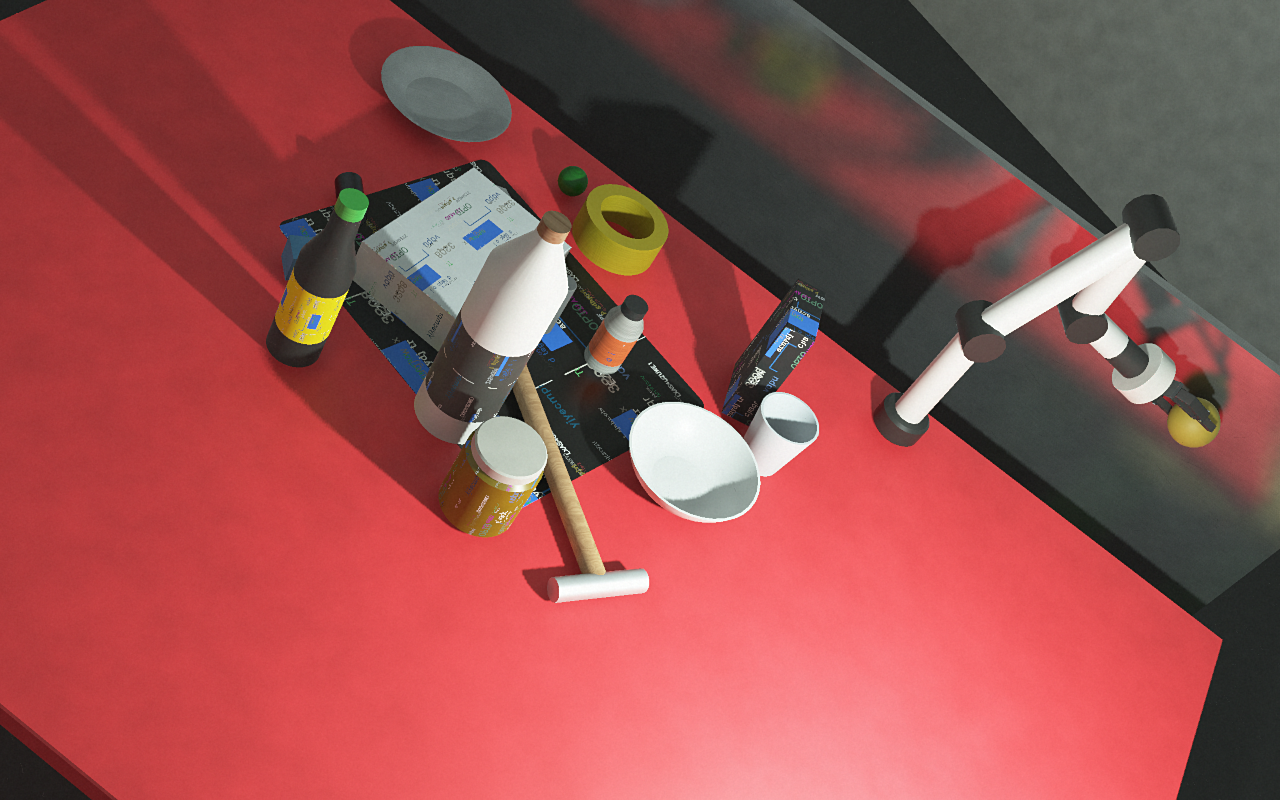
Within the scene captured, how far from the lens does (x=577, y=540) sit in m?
1.65

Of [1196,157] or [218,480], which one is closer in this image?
[218,480]

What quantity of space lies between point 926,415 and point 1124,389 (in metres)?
0.25

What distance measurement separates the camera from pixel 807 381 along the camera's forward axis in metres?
2.00

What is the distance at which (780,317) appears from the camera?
72.36 inches

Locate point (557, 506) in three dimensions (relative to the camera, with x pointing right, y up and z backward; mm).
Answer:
(-90, -116, -1679)

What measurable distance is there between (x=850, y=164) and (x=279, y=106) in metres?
0.77

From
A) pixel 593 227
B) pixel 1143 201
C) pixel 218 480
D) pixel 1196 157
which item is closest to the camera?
pixel 218 480

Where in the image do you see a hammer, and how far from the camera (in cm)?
[573, 517], 166.1 cm

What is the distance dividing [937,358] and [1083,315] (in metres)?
0.18

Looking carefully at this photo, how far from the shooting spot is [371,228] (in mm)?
1837

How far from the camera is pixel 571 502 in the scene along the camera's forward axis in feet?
5.48

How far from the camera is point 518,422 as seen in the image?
1.59 metres

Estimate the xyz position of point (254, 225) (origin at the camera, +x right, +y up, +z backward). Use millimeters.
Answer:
(-441, 200, -1760)

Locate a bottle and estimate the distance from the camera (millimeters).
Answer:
(495, 331), 1555 millimeters

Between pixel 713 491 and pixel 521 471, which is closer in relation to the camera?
pixel 521 471

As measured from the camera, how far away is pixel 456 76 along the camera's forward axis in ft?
6.79

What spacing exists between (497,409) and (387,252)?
0.23m

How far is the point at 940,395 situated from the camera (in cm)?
194.6
